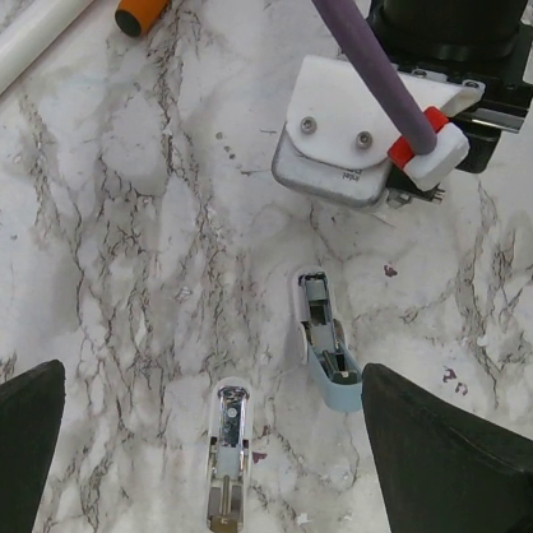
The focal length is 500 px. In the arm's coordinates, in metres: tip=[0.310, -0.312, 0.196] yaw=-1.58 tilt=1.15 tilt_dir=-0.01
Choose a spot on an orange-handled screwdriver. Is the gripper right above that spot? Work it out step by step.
Orange-handled screwdriver: pixel (142, 18)
Where the gripper would land: (222, 415)
Error right in the image ≈ -0.061 m
Error up in the image ≈ 0.280 m
Image right, in the arm's axes = (cos(yaw), sin(yaw)) = (cos(-1.58), sin(-1.58)) = (-0.009, -1.000)
Image up, in the arm's axes = (-sin(yaw), cos(yaw)) = (1.000, -0.009)
Move = error right × image right + error up × image up = -0.061 × (-0.009, -1.000) + 0.280 × (1.000, -0.009) = (0.281, 0.058) m
New position = tip + move = (0.310, -0.312) + (0.281, 0.058) = (0.591, -0.254) m
Distance to move = √(0.281² + 0.058²) = 0.287 m
Lined up (within 0.02 m)? 0.287 ≥ 0.02, so no
